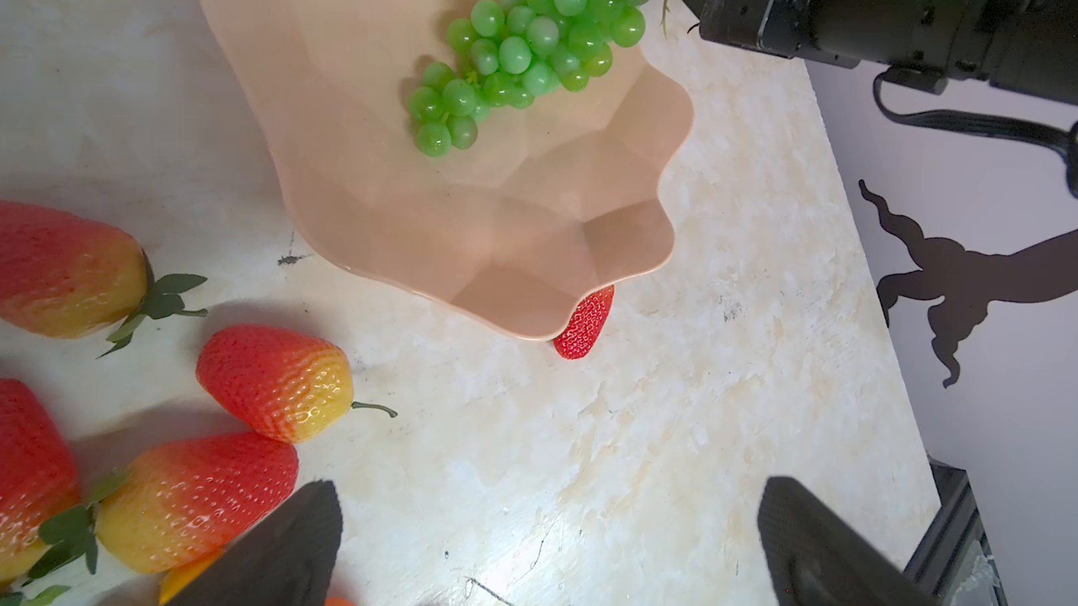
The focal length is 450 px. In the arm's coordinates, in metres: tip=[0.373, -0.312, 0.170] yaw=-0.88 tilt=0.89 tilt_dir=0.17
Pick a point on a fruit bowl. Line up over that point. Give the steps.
Fruit bowl: at (501, 228)
Going straight down, the gripper lands at: (382, 441)
Offset right in the picture ≈ 0.053 m
Offset up in the picture ≈ 0.108 m
Picture right, in the arm's axes = (cos(yaw), sin(yaw)) = (cos(-0.88), sin(-0.88)) = (0.637, -0.771)
Picture up, in the arm's axes = (-sin(yaw), cos(yaw)) = (0.771, 0.637)
Move = offset right × picture right + offset up × picture up = 0.053 × (0.637, -0.771) + 0.108 × (0.771, 0.637) = (0.117, 0.028) m
Goal = tip + move = (0.373, -0.312) + (0.117, 0.028) = (0.490, -0.284) m
Length of the move = √(0.117² + 0.028²) = 0.120 m
Lined up before the move (within 0.02 m)? 0.120 ≥ 0.02, so no
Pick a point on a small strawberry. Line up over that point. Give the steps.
Small strawberry: at (279, 376)
Going straight down, the gripper lands at: (382, 441)
Offset right in the picture ≈ -0.050 m
Offset up in the picture ≈ 0.028 m
Picture right, in the arm's axes = (cos(yaw), sin(yaw)) = (cos(-0.88), sin(-0.88)) = (0.637, -0.771)
Picture up, in the arm's axes = (-sin(yaw), cos(yaw)) = (0.771, 0.637)
Move = offset right × picture right + offset up × picture up = -0.050 × (0.637, -0.771) + 0.028 × (0.771, 0.637) = (-0.010, 0.056) m
Goal = tip + move = (0.373, -0.312) + (-0.010, 0.056) = (0.363, -0.256) m
Length of the move = √((-0.010)² + 0.056²) = 0.057 m
Lined up before the move (within 0.02 m)? 0.057 ≥ 0.02, so no
